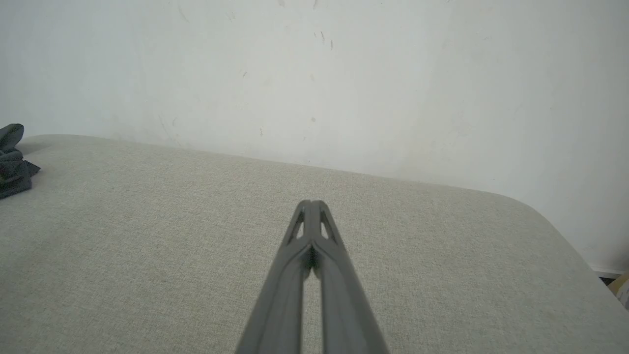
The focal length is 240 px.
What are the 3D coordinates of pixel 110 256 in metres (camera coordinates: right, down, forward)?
(-0.215, 0.065, 0.245)

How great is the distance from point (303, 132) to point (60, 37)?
0.62 meters

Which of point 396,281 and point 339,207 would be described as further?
point 339,207

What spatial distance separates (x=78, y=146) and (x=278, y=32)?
1.487 feet

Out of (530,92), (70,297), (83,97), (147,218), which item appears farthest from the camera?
(83,97)

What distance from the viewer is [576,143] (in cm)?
47.8

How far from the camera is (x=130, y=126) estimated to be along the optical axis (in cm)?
64.6

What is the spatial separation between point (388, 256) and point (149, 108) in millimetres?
669

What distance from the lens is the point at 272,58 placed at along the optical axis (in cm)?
48.7

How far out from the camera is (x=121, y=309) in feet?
0.67

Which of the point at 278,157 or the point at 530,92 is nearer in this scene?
the point at 530,92

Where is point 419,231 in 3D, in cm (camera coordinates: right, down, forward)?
(13.8, 4.8, 32.1)

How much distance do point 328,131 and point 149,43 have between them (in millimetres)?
436

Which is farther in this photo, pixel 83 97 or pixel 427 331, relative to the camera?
pixel 83 97

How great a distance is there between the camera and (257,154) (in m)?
0.62

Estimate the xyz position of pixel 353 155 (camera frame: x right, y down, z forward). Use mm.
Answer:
(89, -96, 579)

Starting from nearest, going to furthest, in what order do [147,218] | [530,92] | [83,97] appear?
[147,218] < [530,92] < [83,97]

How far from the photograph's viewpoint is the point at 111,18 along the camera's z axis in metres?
0.49

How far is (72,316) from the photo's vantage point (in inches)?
7.77

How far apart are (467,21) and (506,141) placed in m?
0.26

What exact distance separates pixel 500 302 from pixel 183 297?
31.4 centimetres

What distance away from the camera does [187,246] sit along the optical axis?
0.27 meters

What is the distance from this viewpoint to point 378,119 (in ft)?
1.71
